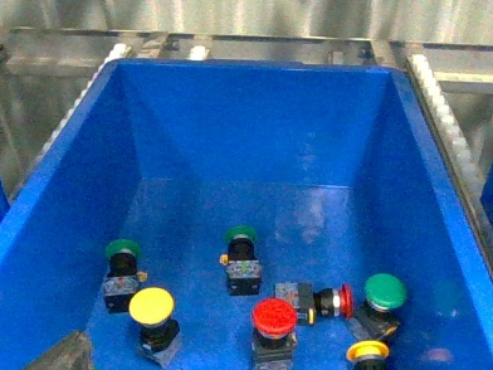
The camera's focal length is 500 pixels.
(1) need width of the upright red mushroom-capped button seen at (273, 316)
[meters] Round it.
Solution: roughly 0.04 meters
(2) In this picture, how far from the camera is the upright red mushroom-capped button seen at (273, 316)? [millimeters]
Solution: roughly 438 millimeters
